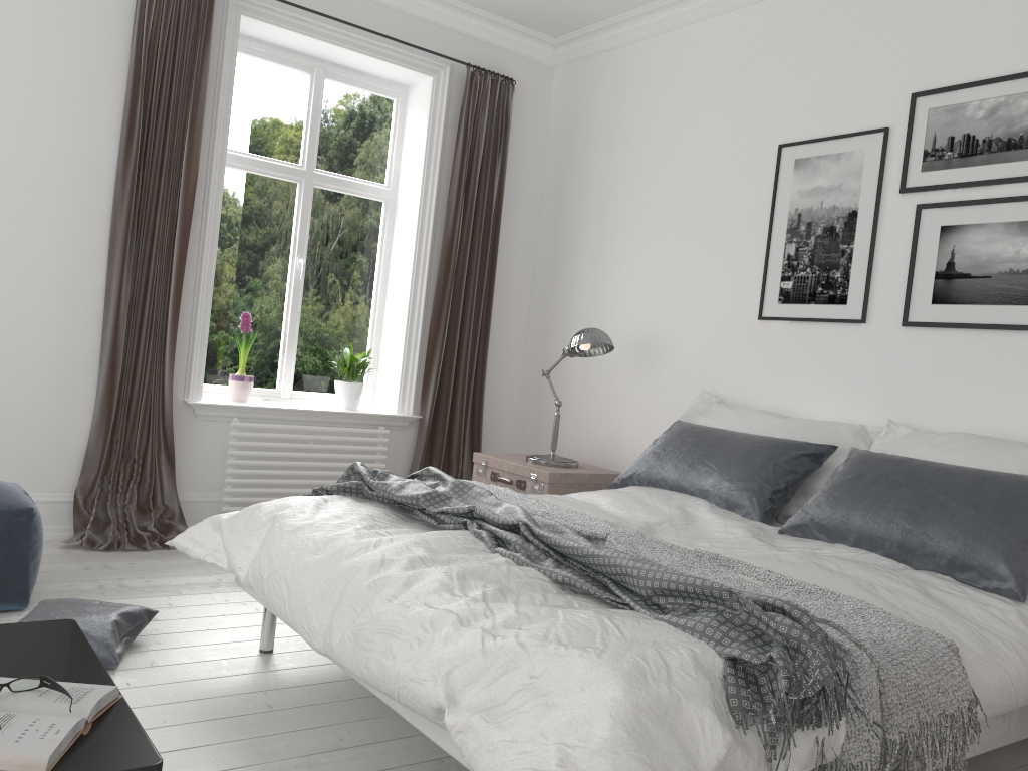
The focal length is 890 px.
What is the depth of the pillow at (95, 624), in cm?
278.1
